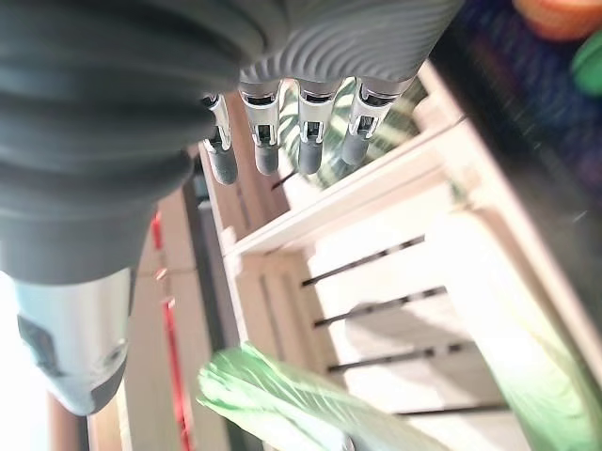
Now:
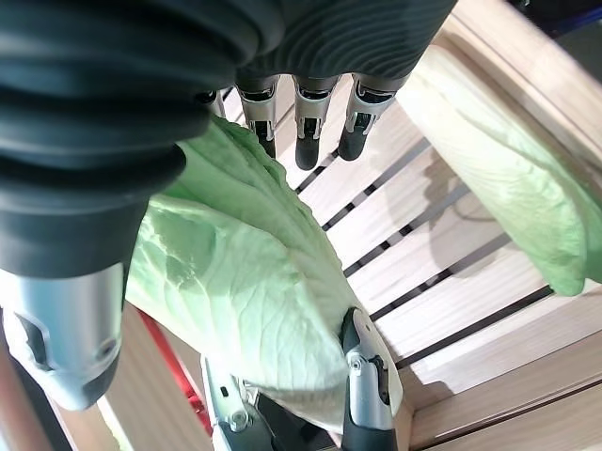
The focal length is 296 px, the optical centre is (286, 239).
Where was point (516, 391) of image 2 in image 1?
out of view
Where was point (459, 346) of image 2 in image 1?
out of view
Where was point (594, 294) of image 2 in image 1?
out of view
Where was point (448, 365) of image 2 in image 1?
out of view
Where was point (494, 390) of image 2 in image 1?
out of view
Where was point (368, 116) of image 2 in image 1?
on the gripper
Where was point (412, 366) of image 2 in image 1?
out of view
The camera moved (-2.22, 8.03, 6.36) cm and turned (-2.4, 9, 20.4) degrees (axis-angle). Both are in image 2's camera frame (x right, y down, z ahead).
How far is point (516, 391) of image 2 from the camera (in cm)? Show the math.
Match in image 1: out of view, so can't triangulate
Depth: about 35.6 cm
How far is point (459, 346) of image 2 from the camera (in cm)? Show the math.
Match in image 1: out of view, so can't triangulate
Depth: about 42.8 cm
